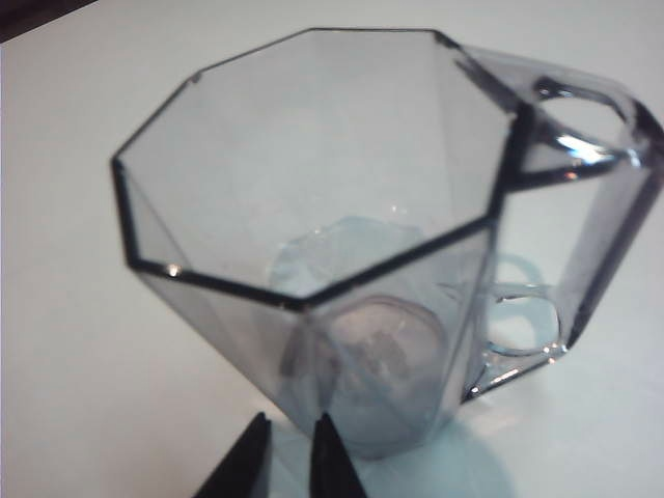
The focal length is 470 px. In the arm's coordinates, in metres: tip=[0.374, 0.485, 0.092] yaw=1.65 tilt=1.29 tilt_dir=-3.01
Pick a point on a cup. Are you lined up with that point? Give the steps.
Cup: pixel (369, 191)
Where the gripper would land if lowered straight down: below the image
Gap right in the image ~ 0.013 m
Gap up in the image ~ 0.138 m
Image right, in the arm's axes = (cos(yaw), sin(yaw)) = (cos(1.65), sin(1.65)) = (-0.079, 0.997)
Image up, in the arm's axes = (-sin(yaw), cos(yaw)) = (-0.997, -0.079)
Move = gap right * image right + gap up * image up = 0.013 * (-0.079, 0.997) + 0.138 * (-0.997, -0.079) = (-0.139, 0.002) m
Target = tip + move = (0.374, 0.485) + (-0.139, 0.002) = (0.235, 0.487) m
Length of the move = sqrt((-0.139)**2 + 0.002**2) = 0.139 m
Lined up (within 0.02 m)? 0.139 >= 0.02, so no
